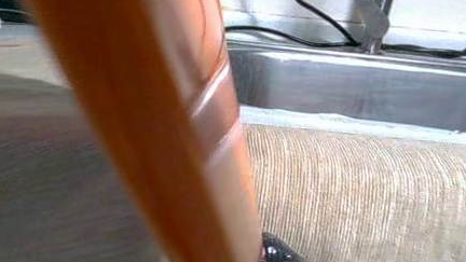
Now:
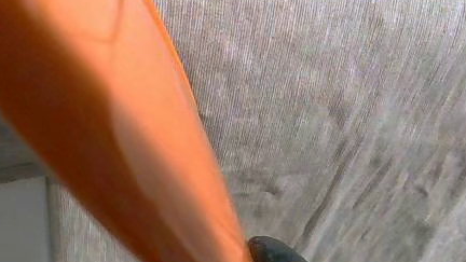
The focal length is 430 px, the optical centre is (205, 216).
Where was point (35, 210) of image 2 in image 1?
out of view
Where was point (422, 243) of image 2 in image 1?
out of view
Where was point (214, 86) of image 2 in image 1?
out of view
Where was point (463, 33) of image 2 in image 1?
out of view
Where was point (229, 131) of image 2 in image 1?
out of view
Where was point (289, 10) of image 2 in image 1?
out of view
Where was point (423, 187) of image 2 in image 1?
out of view
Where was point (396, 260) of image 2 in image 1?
out of view
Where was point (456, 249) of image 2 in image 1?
out of view
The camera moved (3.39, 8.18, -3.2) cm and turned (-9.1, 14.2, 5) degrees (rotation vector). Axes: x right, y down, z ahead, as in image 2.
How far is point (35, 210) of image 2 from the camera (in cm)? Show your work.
Match in image 1: out of view, so can't triangulate
Depth by eye ≈ 30.2 cm
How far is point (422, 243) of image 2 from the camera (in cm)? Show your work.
Match in image 1: out of view, so can't triangulate
Depth by eye ≈ 36.6 cm
